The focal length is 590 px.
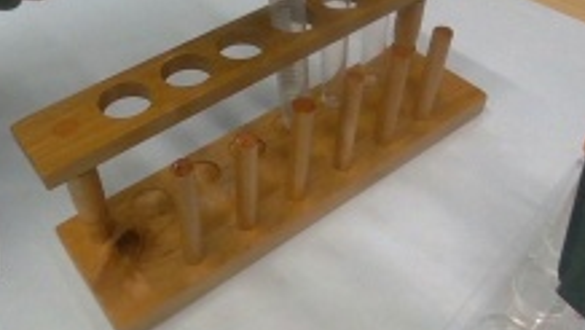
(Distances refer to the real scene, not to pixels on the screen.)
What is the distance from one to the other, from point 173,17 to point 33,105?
0.13m

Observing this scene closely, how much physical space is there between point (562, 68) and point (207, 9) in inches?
9.65

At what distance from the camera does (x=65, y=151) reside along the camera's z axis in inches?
8.25

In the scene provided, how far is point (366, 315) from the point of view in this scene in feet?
0.87

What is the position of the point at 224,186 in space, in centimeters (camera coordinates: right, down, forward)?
(-3.5, 1.1, 29.3)

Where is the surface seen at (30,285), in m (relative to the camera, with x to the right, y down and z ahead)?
(-0.124, 0.058, 0.267)

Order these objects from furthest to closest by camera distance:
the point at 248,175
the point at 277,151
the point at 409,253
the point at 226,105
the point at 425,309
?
the point at 226,105, the point at 277,151, the point at 409,253, the point at 425,309, the point at 248,175

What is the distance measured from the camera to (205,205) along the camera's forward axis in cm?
28.5

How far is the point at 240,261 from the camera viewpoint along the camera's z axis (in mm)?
270

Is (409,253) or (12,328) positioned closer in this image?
(12,328)

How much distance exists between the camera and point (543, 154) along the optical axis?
1.106ft

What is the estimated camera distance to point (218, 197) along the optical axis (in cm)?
28.9

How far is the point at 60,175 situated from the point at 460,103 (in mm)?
227

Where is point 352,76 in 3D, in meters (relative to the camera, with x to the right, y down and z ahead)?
(0.026, -0.040, 0.263)

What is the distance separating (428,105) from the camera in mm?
321

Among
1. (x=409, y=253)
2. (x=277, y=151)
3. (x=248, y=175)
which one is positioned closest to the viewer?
(x=248, y=175)

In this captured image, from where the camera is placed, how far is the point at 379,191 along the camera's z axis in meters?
0.31

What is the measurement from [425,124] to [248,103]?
106 mm

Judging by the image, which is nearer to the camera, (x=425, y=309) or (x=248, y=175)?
(x=248, y=175)

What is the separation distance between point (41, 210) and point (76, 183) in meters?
0.08

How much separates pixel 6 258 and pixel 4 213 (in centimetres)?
3.1

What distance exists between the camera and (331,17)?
0.27m
